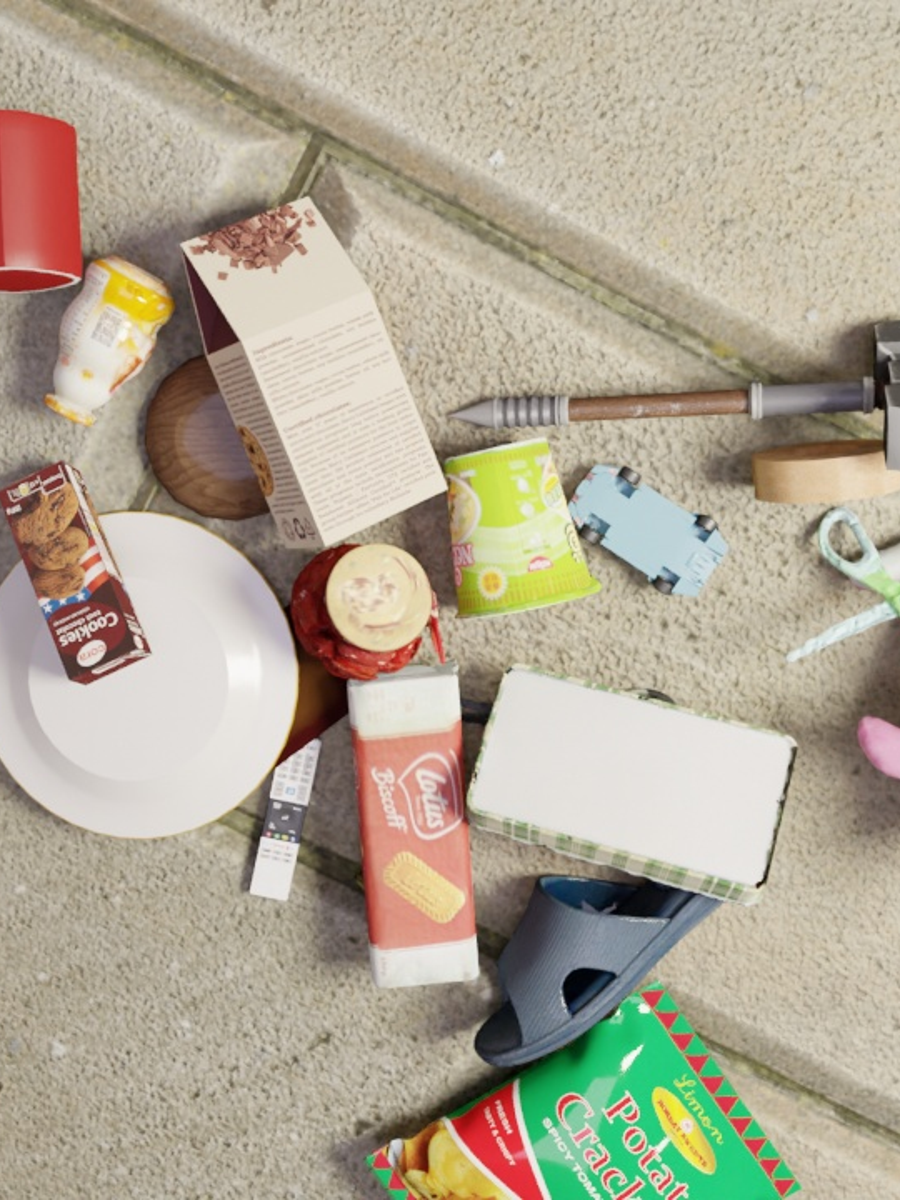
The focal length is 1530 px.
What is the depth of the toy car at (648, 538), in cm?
104.5
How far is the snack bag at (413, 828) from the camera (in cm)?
106.2
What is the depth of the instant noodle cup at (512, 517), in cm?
101.8
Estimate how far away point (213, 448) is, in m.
1.02
